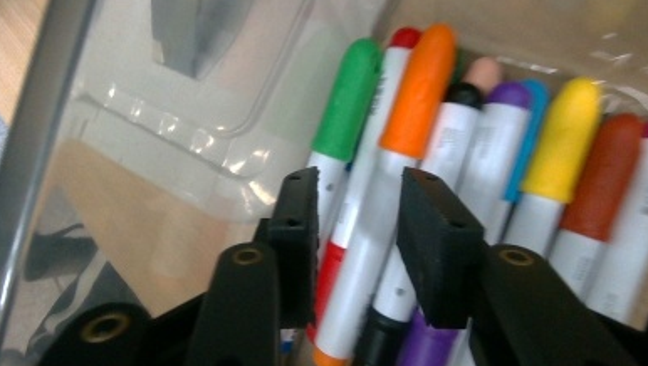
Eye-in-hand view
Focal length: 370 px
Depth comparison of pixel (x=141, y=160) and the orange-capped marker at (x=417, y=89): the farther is pixel (x=141, y=160).
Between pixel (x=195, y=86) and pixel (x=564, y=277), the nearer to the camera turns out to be pixel (x=564, y=277).
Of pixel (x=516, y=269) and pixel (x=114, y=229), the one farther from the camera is pixel (x=114, y=229).
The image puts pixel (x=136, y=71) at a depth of 7.8 inches.
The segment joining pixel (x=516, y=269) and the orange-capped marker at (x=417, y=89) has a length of 3.0 inches.
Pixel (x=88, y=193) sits 8.3 inches from the camera.
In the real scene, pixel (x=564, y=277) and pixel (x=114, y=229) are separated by 8.6 inches, point to point.
